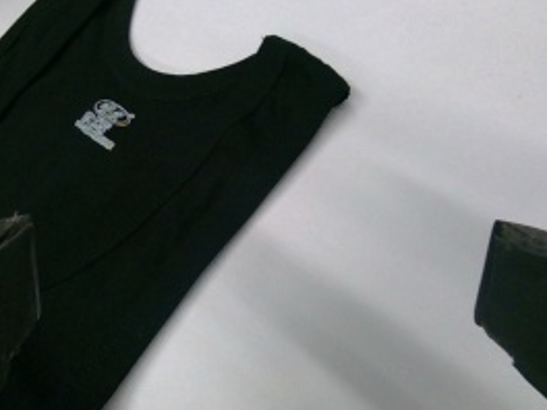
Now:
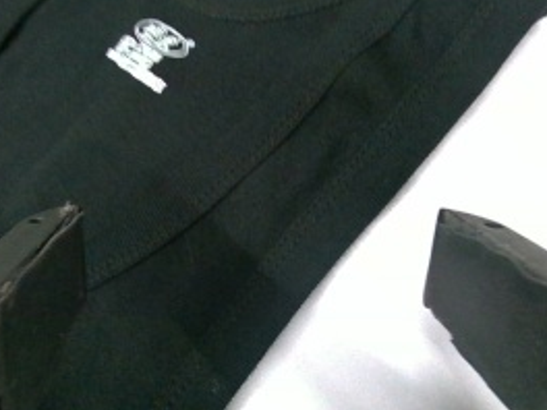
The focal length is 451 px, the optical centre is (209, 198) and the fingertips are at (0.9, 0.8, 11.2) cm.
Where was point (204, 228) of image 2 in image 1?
[137, 237]
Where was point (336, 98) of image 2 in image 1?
[219, 152]
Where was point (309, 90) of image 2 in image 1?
[204, 147]
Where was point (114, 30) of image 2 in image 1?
[80, 107]
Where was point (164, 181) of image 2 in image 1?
[112, 208]
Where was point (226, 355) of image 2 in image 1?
[148, 313]
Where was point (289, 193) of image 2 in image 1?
[189, 212]
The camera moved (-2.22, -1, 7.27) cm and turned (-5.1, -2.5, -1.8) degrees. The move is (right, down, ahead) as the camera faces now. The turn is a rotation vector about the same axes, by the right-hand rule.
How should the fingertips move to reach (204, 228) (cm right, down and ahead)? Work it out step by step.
In image 1: (137, 237)
Lens distortion: small
With the camera's turn undone = (137, 237) rotated by (5.1, 2.5, 1.8) degrees = (157, 195)
Parallax in x = 157 − 204 = -47 px
Pixels from centre = 157 − 209 = -52 px
Depth = (focal length × move right − pixels from centre × move ahead) ÷ parallax = (451 × (-2.22) − (-52) × 7.27) ÷ (-47) = (-1001.22 − (-378.04)) ÷ (-47) = -623.18 ÷ (-47) = 13.3 cm
Right of the camera = (x − centre x) × depth ÷ focal length = (204 − 209) × 13.3 ÷ 451 = -0.1 cm
Down from the camera = (y − centre y) × depth ÷ focal length = (228 − 198) × 13.3 ÷ 451 = 0.9 cm
Offset = (right, down, depth) − fingertips = (-0.1, 0.9, 13.3) − (0.9, 0.8, 11.2) = (-1.0, 0.1, 2.1) cm
Between the fingers? no
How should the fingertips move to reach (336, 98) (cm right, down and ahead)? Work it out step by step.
In image 1: (219, 152)
Lens distortion: small
With the camera's turn undone = (219, 152) rotated by (5.1, 2.5, 1.8) degrees = (241, 111)
Parallax in x = 241 − 336 = -95 px
Pixels from centre = 241 − 209 = 32 px
Depth = (focal length × move right − pixels from centre × move ahead) ÷ parallax = (451 × (-2.22) − 32 × 7.27) ÷ (-95) = (-1001.22 − 232.64) ÷ (-95) = -1233.86 ÷ (-95) = 13.0 cm
Right of the camera = (x − centre x) × depth ÷ focal length = (336 − 209) × 13.0 ÷ 451 = 3.7 cm
Down from the camera = (y − centre y) × depth ÷ focal length = (98 − 198) × 13.0 ÷ 451 = -2.9 cm
Offset = (right, down, depth) − fingertips = (3.7, -2.9, 13.0) − (0.9, 0.8, 11.2) = (2.8, -3.7, 1.8) cm
Between the fingers? no
